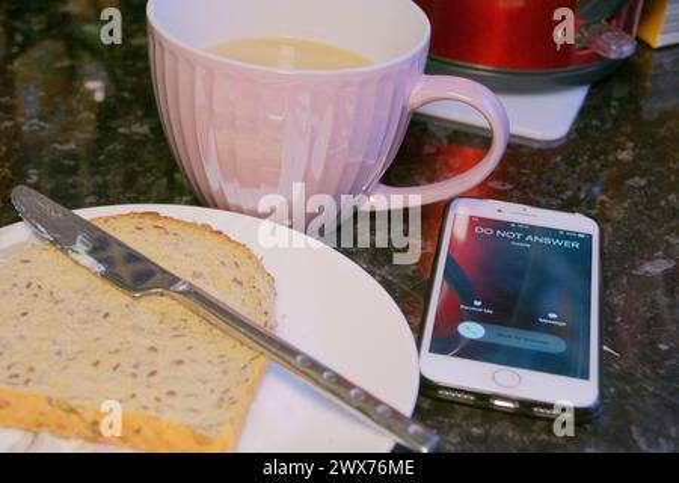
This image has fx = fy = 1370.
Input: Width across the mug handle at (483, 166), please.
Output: Maybe 0.046 m.
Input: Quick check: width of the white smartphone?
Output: That'd be about 0.073 m.
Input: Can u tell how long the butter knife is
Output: 0.200 m.
